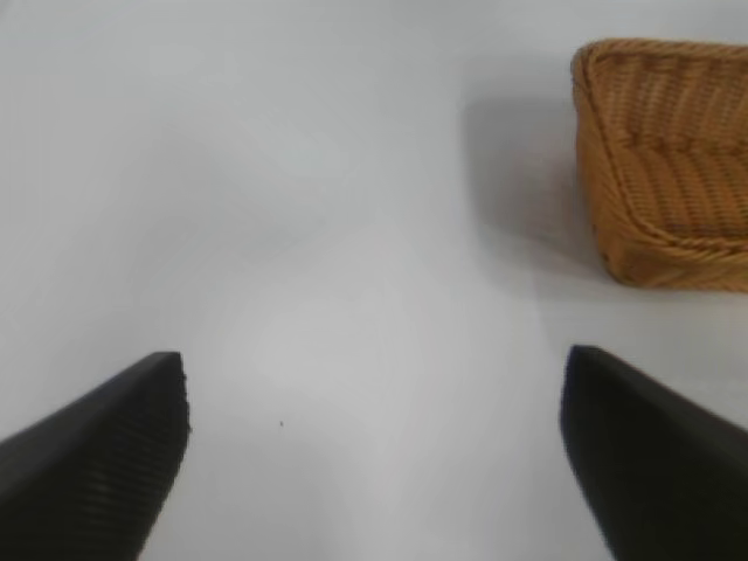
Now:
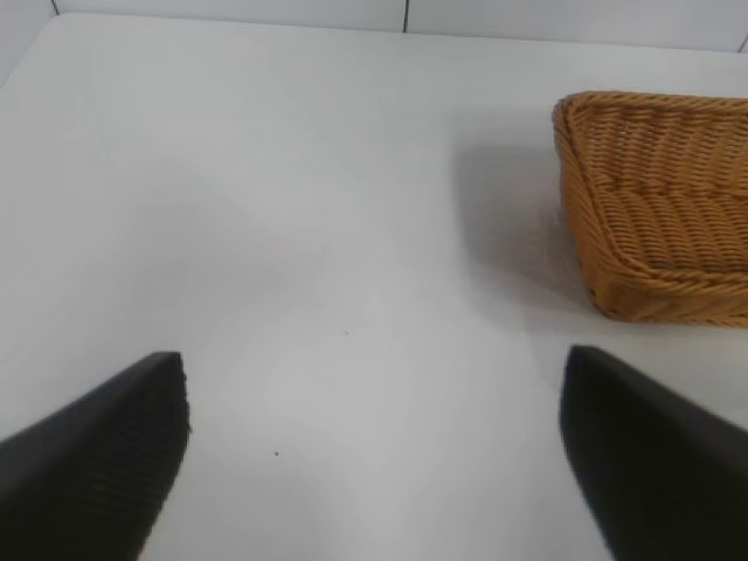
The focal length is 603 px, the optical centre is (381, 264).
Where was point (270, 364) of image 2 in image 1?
[271, 331]
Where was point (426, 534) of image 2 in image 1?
[430, 506]
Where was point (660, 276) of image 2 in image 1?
[680, 243]
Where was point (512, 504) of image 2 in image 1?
[518, 476]
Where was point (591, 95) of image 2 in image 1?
[613, 43]
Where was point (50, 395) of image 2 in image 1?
[48, 364]
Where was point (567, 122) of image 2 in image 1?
[586, 73]
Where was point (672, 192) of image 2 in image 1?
[693, 149]
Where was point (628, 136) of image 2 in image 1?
[649, 88]
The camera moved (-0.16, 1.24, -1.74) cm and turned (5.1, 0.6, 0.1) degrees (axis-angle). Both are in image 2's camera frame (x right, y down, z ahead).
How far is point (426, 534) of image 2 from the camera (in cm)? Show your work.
Same point in image 1: (430, 506)
Lens distortion: small
Corrected for the turn = (430, 506) rotated by (-5.1, -0.6, -0.1) degrees = (426, 570)
Parallax in y = 570 - 534 = 36 px
Pixels from centre = 570 - 264 = 306 px
Depth = (focal length * move down - pixels from centre * move ahead) / parallax = (603 * 1.24 - 306 * (-1.74)) / 36 = (747.72 - (-532.44)) / 36 = 1280.16 / 36 = 35.6 cm
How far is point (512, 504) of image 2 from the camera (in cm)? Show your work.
Same point in image 1: (518, 476)
Lens distortion: small
Corrected for the turn = (518, 476) rotated by (-5.1, -0.6, -0.1) degrees = (517, 538)
Parallax in y = 538 - 504 = 34 px
Pixels from centre = 538 - 264 = 274 px
Depth = (focal length * move down - pixels from centre * move ahead) / parallax = (603 * 1.24 - 274 * (-1.74)) / 34 = (747.72 - (-476.76)) / 34 = 1224.48 / 34 = 36.0 cm
